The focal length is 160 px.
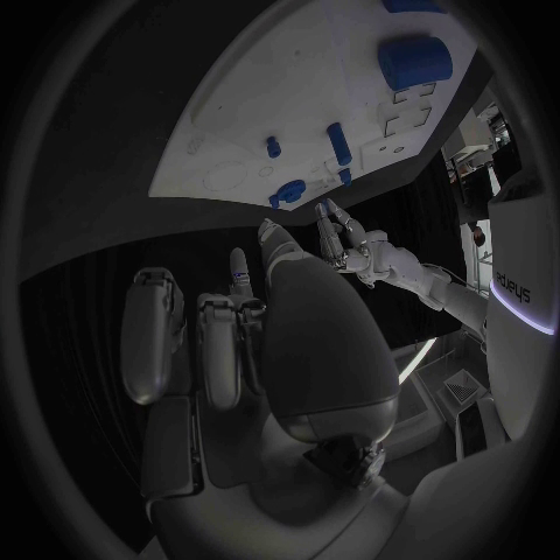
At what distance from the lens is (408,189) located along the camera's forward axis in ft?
3.33

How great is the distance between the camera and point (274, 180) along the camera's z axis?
0.25 m

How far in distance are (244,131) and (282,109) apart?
0.04m

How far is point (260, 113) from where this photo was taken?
10.0cm

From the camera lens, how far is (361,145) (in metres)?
0.20

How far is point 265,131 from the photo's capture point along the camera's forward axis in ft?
0.40

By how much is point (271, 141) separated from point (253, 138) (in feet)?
0.06

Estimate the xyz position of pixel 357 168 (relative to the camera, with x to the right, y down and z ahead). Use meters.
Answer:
(0.177, -0.194, 0.282)

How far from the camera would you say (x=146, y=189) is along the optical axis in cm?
13.8

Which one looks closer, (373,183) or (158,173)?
(158,173)

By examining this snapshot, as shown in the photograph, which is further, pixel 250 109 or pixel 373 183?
pixel 373 183

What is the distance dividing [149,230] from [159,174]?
0.14 meters

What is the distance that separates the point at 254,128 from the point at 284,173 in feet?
0.43

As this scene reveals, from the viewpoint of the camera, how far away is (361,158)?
0.24 m

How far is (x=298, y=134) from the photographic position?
13.9 centimetres

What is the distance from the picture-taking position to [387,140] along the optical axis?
17.9 centimetres

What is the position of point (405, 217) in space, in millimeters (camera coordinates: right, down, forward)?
(1154, -448, 1079)

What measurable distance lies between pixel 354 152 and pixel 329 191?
0.20 metres

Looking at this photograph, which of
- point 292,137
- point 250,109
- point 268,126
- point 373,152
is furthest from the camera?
point 373,152

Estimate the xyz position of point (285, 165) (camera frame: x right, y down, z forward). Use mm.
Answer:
(14, -139, 213)

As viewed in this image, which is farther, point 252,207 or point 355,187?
point 355,187

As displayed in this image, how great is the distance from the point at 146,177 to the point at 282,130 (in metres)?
0.15

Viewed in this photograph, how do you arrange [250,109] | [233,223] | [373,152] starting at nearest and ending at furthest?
1. [250,109]
2. [373,152]
3. [233,223]
